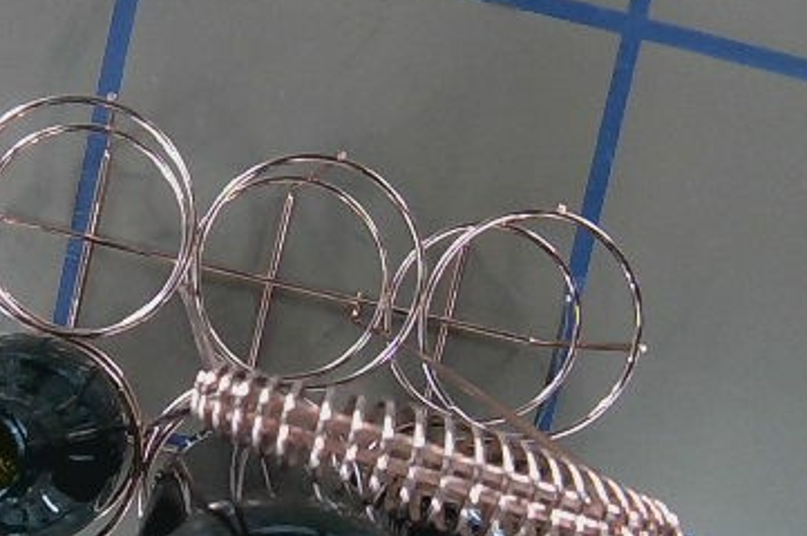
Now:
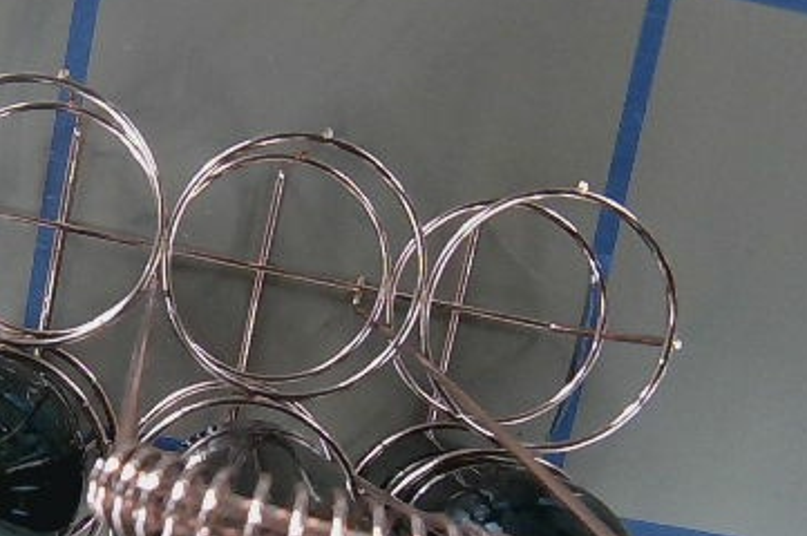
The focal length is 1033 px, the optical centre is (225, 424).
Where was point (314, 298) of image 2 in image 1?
[316, 310]
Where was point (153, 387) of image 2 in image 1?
[169, 386]
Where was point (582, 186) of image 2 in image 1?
[561, 207]
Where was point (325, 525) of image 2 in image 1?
[376, 425]
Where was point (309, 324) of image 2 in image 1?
[311, 334]
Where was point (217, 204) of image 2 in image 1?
[233, 223]
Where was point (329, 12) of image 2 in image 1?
[336, 54]
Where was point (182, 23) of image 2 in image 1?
[203, 60]
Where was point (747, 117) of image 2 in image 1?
[706, 157]
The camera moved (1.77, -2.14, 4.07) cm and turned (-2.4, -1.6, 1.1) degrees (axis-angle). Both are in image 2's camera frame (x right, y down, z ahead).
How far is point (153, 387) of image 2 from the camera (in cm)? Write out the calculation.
In image 1: (169, 386)
Lens distortion: small
With the camera's turn undone = (169, 386) rotated by (2.4, 1.6, -1.1) degrees = (197, 343)
Parallax in x = 197 − 153 = 44 px
Pixels from centre = 197 − 225 = -28 px
Depth = (focal length × move right − pixels from centre × move ahead) ÷ parallax = (1033 × 1.77 − (-28) × 4.07) ÷ 44 = (1828.41 − (-113.96)) ÷ 44 = 1942.37 ÷ 44 = 44.1 cm
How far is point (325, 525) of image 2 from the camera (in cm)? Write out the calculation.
In image 1: (376, 425)
Lens distortion: small
With the camera's turn undone = (376, 425) rotated by (2.4, 1.6, -1.1) degrees = (405, 378)
Parallax in y = 378 − 525 = -147 px
Pixels from centre = 378 − 424 = -46 px
Depth = (focal length × move down − pixels from centre × move ahead) ÷ parallax = (1033 × (-2.14) − (-46) × 4.07) ÷ (-147) = (-2210.62 − (-187.22)) ÷ (-147) = -2023.4 ÷ (-147) = 13.8 cm
